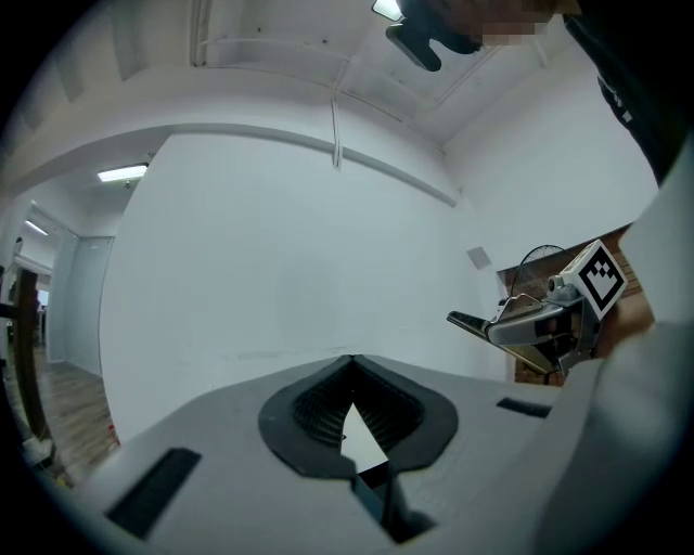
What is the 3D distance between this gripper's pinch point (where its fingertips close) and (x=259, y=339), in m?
0.543

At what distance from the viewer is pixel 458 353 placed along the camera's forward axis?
36.54 inches

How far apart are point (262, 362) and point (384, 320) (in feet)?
1.771

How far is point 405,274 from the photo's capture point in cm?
88.0

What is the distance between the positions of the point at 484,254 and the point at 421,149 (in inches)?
49.62

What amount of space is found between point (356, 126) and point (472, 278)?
62.89 inches

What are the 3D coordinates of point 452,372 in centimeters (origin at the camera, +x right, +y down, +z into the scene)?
(68.1, 62.4, 86.6)

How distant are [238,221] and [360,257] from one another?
564 mm

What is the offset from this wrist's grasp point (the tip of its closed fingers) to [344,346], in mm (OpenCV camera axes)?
(-21, 233, 528)

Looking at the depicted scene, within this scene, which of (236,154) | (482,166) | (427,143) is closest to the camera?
(236,154)

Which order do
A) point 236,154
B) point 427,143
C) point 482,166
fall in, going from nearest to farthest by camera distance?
point 236,154 → point 482,166 → point 427,143

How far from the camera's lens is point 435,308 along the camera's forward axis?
92.2cm

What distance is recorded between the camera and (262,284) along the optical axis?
0.570 meters

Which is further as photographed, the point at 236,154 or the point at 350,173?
the point at 350,173

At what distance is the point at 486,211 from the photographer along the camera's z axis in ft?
4.170

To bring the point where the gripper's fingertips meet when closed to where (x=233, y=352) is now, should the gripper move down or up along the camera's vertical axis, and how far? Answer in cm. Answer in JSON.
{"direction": "down", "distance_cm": 21.0}

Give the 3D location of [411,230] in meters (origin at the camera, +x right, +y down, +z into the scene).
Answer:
(0.418, -0.300, 1.009)

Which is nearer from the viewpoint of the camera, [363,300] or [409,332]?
[363,300]

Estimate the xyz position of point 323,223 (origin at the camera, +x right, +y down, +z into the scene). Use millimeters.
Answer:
(-111, -246, 743)

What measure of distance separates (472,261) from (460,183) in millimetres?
950

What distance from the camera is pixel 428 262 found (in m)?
1.002

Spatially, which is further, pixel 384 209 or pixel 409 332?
pixel 384 209

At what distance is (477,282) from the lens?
127.9 centimetres

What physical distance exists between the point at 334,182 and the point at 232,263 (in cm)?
66.8

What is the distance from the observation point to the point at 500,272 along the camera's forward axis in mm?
1208

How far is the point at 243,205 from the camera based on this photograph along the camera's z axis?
602 millimetres

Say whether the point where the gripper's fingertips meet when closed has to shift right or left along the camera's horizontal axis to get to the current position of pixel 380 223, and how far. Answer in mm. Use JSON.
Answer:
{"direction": "right", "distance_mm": 178}
